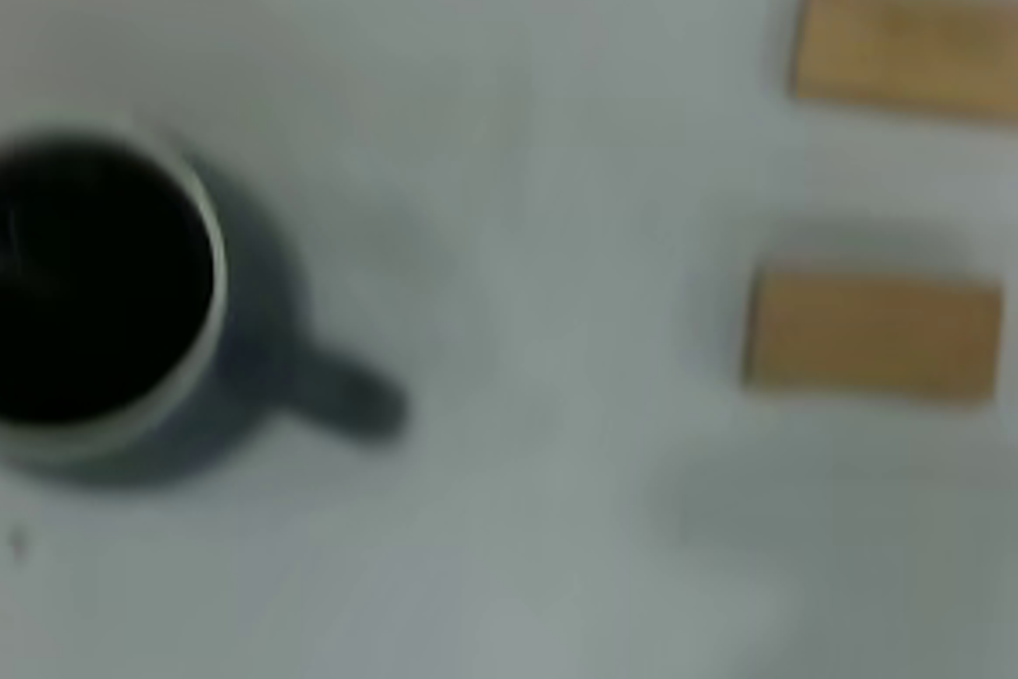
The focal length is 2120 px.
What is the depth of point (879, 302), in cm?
51.8
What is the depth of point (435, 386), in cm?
55.3
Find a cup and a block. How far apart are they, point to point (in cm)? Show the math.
Cup: at (131, 348), depth ≈ 54.3 cm
Block: at (886, 334), depth ≈ 51.8 cm
Difference in the image plane ≈ 18.8 cm
Depth difference = 54.3 - 51.8 = 2.5 cm
Straight-line distance = √(difference in the image plane² + depth difference²) = √(18.8² + 2.5²) = 19.0 cm
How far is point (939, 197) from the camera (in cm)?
54.8
